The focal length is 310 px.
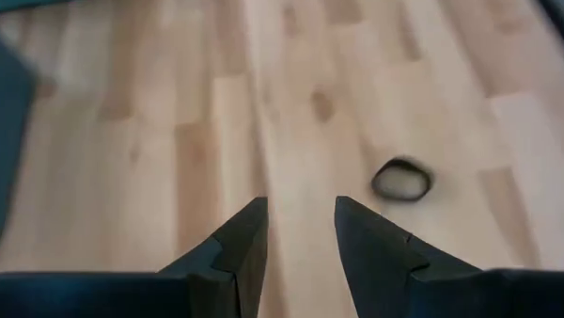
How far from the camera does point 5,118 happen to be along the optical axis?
27.6 cm

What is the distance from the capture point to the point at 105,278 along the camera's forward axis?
0.03 m

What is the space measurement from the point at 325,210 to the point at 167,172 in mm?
152

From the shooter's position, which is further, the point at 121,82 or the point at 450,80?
the point at 121,82

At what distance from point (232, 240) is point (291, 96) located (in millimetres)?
253

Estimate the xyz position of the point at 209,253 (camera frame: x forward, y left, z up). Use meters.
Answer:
(0.065, 0.016, -0.020)

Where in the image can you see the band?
(402, 179)

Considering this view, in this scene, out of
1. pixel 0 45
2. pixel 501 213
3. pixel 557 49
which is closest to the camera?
pixel 501 213

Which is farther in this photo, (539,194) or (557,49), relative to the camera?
(557,49)

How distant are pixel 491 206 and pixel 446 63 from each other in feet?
0.48

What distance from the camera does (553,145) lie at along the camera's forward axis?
270 millimetres

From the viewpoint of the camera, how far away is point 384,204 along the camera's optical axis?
0.861 feet

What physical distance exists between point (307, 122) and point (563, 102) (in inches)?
9.35

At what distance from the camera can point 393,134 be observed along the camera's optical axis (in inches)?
11.23

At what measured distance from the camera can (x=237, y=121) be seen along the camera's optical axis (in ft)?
0.99

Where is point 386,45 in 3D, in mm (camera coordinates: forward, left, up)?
(323, -111, 120)

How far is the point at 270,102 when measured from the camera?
30.8 cm

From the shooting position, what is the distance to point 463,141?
27.8 centimetres
